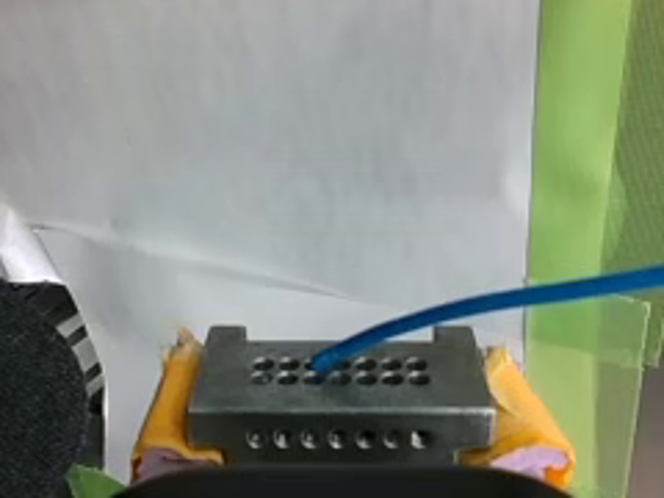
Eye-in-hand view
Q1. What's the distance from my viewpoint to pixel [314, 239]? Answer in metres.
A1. approx. 0.330 m

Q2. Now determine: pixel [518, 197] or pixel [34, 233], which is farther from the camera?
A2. pixel [34, 233]

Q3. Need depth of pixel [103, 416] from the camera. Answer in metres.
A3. approx. 0.497 m

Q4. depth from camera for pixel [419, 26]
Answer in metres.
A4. approx. 0.255 m

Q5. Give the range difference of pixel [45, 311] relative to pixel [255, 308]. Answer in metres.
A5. approx. 0.133 m

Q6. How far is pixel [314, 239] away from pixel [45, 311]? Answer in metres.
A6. approx. 0.246 m

